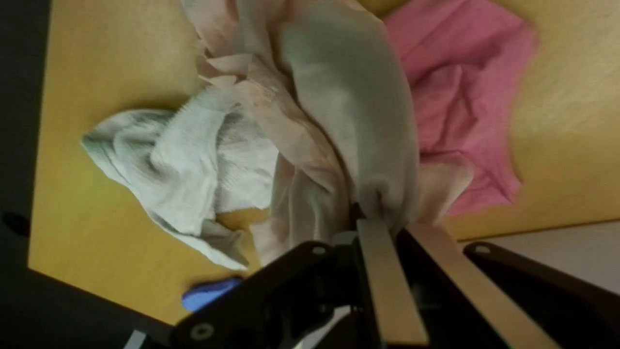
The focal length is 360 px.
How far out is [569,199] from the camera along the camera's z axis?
0.358m

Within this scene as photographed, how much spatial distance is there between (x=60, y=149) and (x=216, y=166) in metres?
0.202

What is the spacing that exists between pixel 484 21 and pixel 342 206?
208 millimetres

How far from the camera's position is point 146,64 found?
0.334 metres

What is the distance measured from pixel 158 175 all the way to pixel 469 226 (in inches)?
13.17

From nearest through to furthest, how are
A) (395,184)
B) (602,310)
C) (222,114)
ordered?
1. (602,310)
2. (395,184)
3. (222,114)

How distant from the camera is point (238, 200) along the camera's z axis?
0.399m

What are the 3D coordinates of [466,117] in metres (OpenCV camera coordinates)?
(0.137, -0.052, 0.315)

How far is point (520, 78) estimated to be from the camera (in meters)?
0.295

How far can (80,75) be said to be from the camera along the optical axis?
348mm

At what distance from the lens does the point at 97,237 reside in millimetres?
484

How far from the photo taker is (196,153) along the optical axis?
0.329m

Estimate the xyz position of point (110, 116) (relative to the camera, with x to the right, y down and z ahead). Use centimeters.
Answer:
(-21.1, -6.2, 37.2)

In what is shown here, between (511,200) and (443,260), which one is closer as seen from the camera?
(443,260)

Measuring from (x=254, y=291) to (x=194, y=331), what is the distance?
1.9cm

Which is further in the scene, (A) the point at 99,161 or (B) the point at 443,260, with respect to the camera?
(A) the point at 99,161

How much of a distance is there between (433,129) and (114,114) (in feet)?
1.051

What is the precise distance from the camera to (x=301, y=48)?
0.167m

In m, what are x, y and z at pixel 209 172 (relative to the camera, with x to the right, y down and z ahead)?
(-0.101, -0.004, 0.347)

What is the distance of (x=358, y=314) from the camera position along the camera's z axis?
9.3 centimetres

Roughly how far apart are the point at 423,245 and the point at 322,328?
0.144ft

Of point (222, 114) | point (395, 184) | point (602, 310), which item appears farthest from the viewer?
point (222, 114)

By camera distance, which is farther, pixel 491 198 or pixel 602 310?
pixel 491 198
